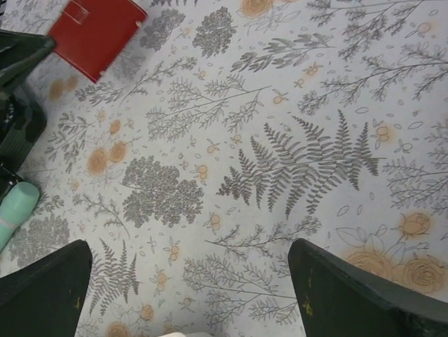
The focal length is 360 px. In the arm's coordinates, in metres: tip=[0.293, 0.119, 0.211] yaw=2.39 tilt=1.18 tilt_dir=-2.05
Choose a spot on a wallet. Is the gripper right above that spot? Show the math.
Wallet: pixel (94, 28)
Spot straight below the gripper: (320, 264)
Offset right in the picture ≈ -0.208 m
Offset up in the picture ≈ 0.275 m
Picture right, in the arm's axes = (cos(yaw), sin(yaw)) = (cos(2.39), sin(2.39)) = (-0.731, 0.683)
Picture up, in the arm's axes = (-sin(yaw), cos(yaw)) = (-0.683, -0.731)
Move = offset right × picture right + offset up × picture up = -0.208 × (-0.731, 0.683) + 0.275 × (-0.683, -0.731) = (-0.036, -0.343) m
Target = tip + move = (0.293, 0.119) + (-0.036, -0.343) = (0.257, -0.224) m
Distance to move = √((-0.036)² + (-0.343)²) = 0.345 m
Lined up (within 0.02 m)? 0.345 ≥ 0.02, so no
